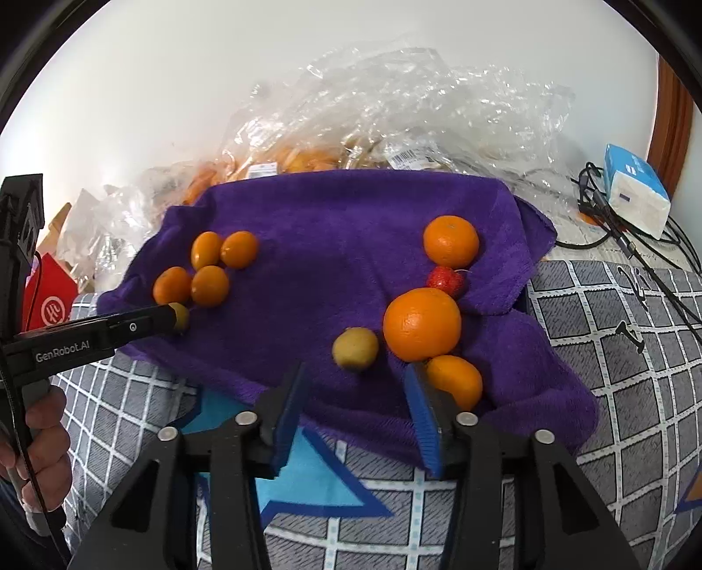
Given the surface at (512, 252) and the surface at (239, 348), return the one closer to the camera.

The surface at (512, 252) is closer.

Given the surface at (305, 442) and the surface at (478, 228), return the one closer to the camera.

The surface at (305, 442) is closer.

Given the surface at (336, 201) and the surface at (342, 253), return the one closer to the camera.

The surface at (342, 253) is closer.

